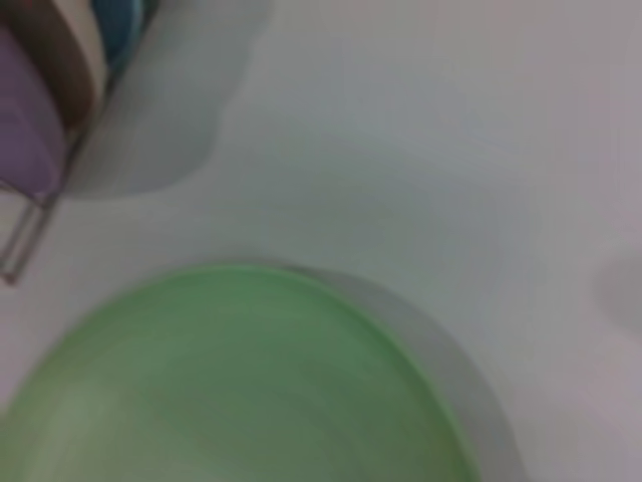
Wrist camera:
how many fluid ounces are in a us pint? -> there are 16 us fluid ounces in a us pint.
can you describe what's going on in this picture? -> a round green plate or shallow dish sits on a pale, whitish surface, partly cut off by the bottom of the frame. in the top left corner there's a wire rack holding purple, brownish and blue items, and soft shadows fall across the surface. the whole shot is a bit blurry.
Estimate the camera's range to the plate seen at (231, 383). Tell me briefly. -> Roughly 26.2 cm.
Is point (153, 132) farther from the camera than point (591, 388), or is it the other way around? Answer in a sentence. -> The more distant is point (153, 132).
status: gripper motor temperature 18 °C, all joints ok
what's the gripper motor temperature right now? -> 18 °c
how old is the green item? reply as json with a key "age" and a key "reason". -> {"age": null, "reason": "can't tell its age from a photo"}
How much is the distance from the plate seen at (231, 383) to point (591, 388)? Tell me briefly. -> approx 14.5 cm
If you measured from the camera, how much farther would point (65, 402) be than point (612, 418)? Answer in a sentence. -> Depth difference is 4.3 cm.
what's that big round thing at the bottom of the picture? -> a green plate or shallow dish
